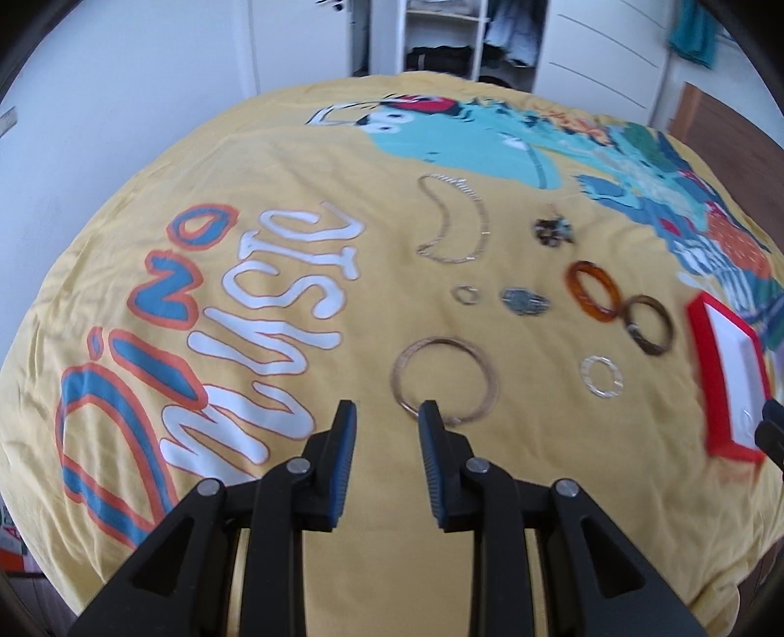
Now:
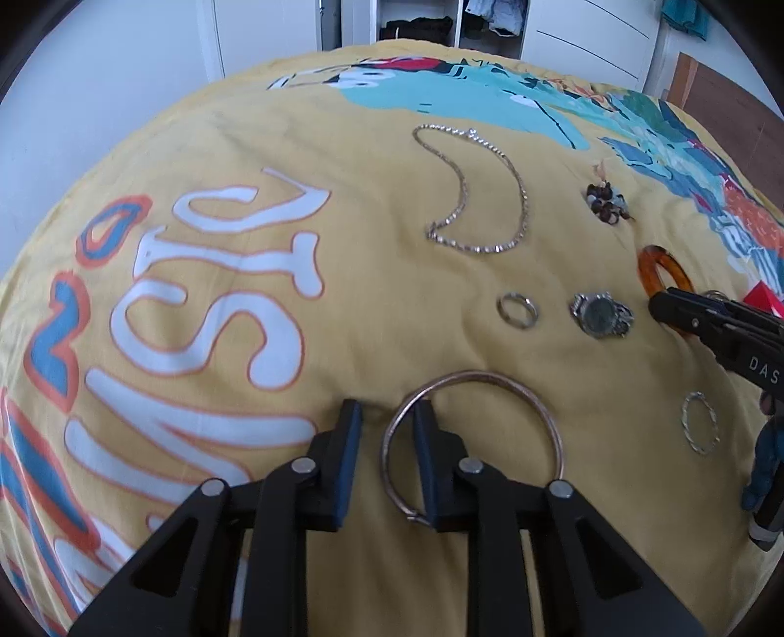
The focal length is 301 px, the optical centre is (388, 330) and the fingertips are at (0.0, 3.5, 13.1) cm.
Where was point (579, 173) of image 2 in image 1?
[537, 210]
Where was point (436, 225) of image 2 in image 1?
[424, 246]
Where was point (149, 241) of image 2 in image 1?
[248, 239]
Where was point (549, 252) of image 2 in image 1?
[494, 263]
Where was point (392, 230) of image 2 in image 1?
[398, 248]
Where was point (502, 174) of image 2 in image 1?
[473, 215]
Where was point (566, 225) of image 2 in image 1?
[510, 247]
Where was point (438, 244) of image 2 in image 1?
[424, 256]
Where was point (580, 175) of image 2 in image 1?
[537, 211]
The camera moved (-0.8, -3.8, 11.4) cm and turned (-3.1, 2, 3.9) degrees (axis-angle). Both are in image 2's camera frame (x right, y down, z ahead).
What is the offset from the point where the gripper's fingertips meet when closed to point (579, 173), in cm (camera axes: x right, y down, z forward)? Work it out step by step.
Same point in image 1: (537, 210)
Lens distortion: too large to triangulate
Depth ≈ 19.9 cm
Right of the camera ≈ 16.9 cm
Down from the camera ≈ -13.9 cm
From the fingertips = (right, down, depth) − fingertips = (16.9, -13.9, 19.9) − (0.0, 3.5, 13.1) = (16.9, -17.4, 6.8) cm
Is that point where the fingertips would close? no
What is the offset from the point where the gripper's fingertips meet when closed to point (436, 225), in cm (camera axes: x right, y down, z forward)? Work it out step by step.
Same point in image 1: (424, 246)
Lens distortion: small
Corrected for the turn = (424, 246) rotated by (3.1, -2, -3.9) degrees = (407, 227)
Parallax in x = 407 − 436 = -29 px
Pixels from centre = 407 − 388 = 19 px
Depth = (focal length × move right − pixels from centre × move ahead) / parallax = (301 × (-0.8) − 19 × 11.4) / (-29) = (-240.8 − 216.6) / (-29) = -457.4 / (-29) = 15.8 cm
Right of the camera ≈ 2.7 cm
Down from the camera ≈ -5.8 cm
From the fingertips = (right, down, depth) − fingertips = (2.7, -5.8, 15.8) − (0.0, 3.5, 13.1) = (2.7, -9.3, 2.7) cm
Is that point where the fingertips would close? no
